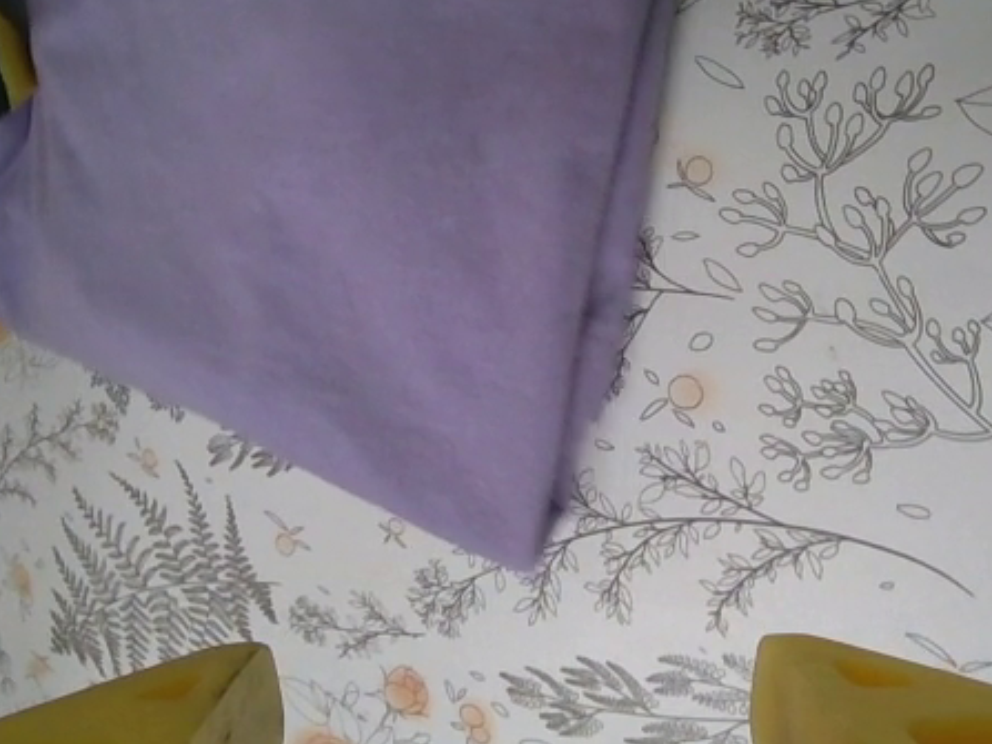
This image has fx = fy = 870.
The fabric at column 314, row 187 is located 17.3 cm from the end effector's fingertips.
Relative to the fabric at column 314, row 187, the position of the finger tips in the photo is lower.
